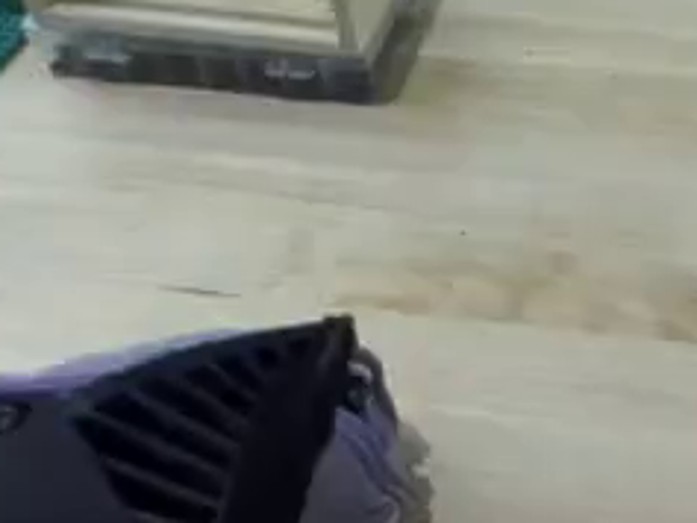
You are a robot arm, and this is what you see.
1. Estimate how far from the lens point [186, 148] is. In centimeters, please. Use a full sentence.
The range from the camera to point [186, 148] is 60.2 centimeters.
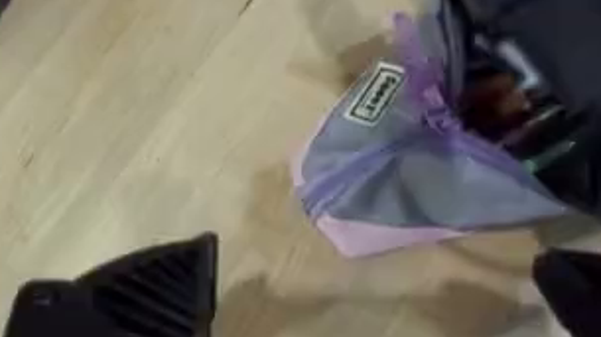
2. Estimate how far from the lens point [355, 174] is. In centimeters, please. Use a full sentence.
The range from the camera to point [355, 174] is 36.3 centimeters.
